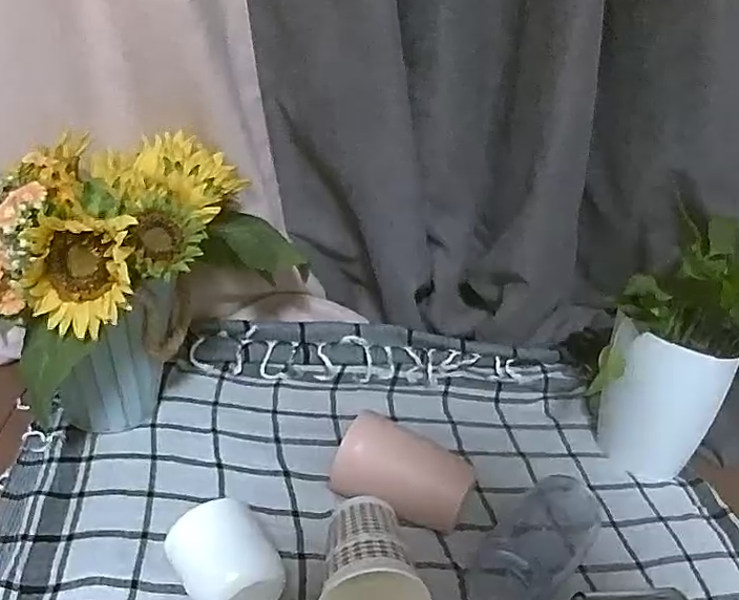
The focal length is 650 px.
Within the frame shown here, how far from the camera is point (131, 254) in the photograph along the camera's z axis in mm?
430

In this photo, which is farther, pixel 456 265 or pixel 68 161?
pixel 456 265

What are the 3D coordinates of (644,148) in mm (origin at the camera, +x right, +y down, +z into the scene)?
(294, -174, 640)

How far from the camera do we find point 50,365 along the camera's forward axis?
0.439m

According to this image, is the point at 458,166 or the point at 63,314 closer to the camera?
the point at 63,314

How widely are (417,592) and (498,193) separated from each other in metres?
0.431

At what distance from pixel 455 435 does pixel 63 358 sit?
0.376 metres

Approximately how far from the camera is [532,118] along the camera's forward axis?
608 mm

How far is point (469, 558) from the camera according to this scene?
463 mm

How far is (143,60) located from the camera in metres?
0.568

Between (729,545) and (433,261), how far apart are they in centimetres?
41.8

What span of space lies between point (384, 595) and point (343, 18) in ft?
1.589

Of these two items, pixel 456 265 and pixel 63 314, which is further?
pixel 456 265

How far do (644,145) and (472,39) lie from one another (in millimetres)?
209

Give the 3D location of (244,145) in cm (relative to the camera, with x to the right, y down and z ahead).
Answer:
(-11.9, -15.8, 62.7)

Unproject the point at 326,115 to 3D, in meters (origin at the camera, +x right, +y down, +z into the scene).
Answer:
(-0.036, -0.183, 0.621)

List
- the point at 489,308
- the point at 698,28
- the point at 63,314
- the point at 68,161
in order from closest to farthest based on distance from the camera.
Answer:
the point at 63,314, the point at 68,161, the point at 698,28, the point at 489,308

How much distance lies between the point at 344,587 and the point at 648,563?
0.290m

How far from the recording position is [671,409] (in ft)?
1.855

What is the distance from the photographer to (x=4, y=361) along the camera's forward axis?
26.18 inches

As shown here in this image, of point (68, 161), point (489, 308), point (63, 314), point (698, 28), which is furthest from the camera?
point (489, 308)

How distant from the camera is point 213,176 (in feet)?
1.758

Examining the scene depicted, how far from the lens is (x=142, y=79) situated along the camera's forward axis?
57.7cm
